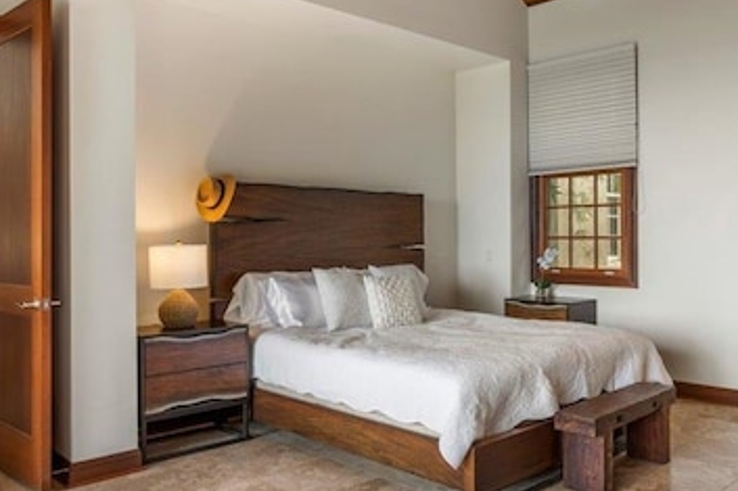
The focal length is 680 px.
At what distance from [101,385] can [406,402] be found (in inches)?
63.4

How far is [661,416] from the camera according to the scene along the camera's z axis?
3564 mm

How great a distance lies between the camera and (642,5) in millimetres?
5224

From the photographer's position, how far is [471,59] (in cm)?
582

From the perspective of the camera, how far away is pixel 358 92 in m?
5.82

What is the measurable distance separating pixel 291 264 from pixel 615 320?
271 cm

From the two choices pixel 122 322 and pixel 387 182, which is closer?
pixel 122 322

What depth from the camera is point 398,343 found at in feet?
12.6

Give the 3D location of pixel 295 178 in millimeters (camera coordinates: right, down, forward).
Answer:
(-562, -531, 5407)

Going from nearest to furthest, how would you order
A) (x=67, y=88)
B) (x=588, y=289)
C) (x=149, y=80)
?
(x=67, y=88)
(x=149, y=80)
(x=588, y=289)

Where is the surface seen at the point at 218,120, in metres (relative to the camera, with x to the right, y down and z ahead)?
(-1.06, -0.90, 4.95)

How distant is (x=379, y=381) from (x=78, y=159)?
1.88 metres

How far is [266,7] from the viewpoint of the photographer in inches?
174

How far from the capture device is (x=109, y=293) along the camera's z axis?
143 inches

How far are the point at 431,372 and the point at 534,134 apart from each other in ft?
11.6

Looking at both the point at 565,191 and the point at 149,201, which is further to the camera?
the point at 565,191

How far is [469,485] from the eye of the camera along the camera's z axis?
2.93 metres

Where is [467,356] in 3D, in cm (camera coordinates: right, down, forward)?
(50, 55, 334)

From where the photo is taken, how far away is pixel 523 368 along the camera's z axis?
10.5ft

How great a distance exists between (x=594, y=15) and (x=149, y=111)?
3.65 meters

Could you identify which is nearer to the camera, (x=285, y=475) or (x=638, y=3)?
(x=285, y=475)

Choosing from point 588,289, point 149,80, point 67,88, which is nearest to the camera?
point 67,88

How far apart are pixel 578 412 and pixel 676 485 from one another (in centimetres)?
65
